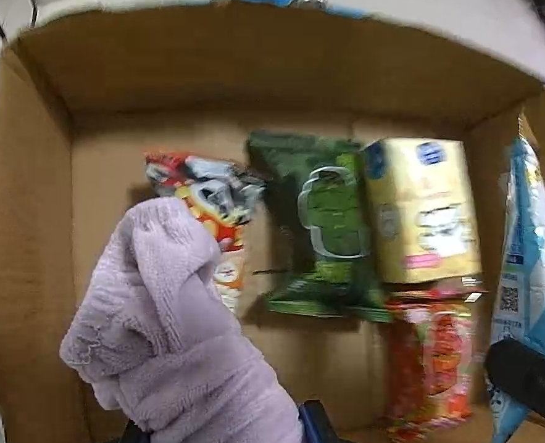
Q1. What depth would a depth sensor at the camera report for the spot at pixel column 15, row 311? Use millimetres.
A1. 134 millimetres

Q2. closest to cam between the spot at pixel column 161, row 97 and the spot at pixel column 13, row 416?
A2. The spot at pixel column 13, row 416

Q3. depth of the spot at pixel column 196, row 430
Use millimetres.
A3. 81 millimetres

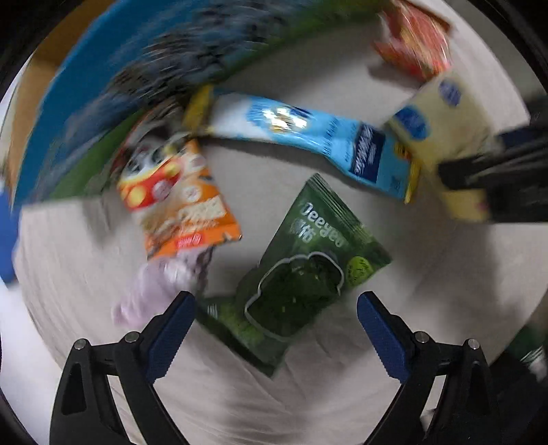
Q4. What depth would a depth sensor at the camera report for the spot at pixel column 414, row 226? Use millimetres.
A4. 112 millimetres

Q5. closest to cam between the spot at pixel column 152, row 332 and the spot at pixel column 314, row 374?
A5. The spot at pixel column 152, row 332

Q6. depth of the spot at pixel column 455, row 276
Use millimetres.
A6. 113 millimetres

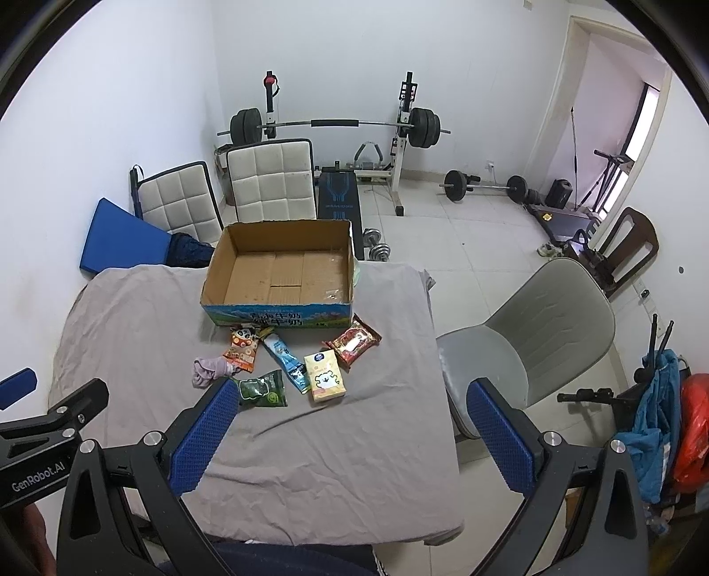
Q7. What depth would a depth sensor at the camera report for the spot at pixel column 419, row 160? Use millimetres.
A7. 2166 millimetres

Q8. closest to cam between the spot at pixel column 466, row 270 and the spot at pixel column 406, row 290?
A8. The spot at pixel column 406, row 290

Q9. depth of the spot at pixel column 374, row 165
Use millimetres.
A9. 2148 millimetres

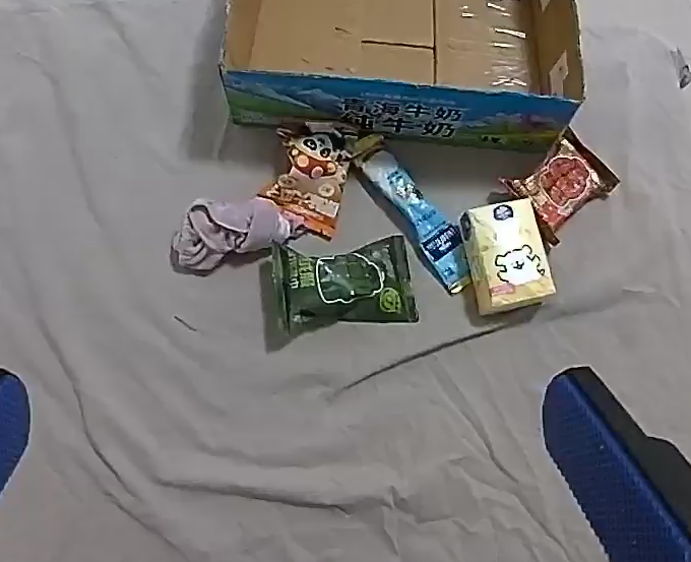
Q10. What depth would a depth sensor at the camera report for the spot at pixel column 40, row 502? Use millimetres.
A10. 457 millimetres

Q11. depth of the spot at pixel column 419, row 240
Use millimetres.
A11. 556 millimetres

